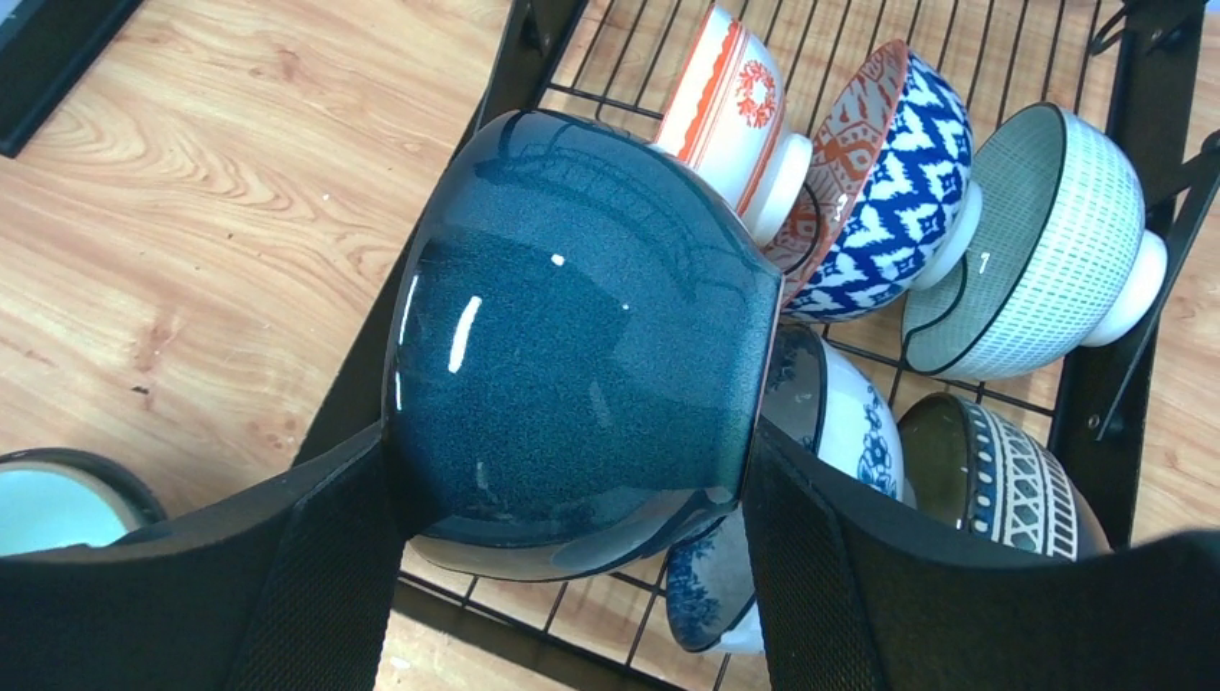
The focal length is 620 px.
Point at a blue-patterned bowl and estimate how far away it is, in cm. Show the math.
Pixel: (904, 238)
Opposite edges: (863, 314), (947, 83)
Apparent span = √((947 - 863)² + (314 - 83)²) = 246 px
Physical span ≈ 8.5 cm
Depth = focal length · physical span / apparent span = 620 · 8.5 / 246 = 21.4 cm
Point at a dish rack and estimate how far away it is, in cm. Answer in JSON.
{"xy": [1099, 56], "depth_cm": 33.6}
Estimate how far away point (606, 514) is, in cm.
11.4
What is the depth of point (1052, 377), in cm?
29.0
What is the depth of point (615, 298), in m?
0.113
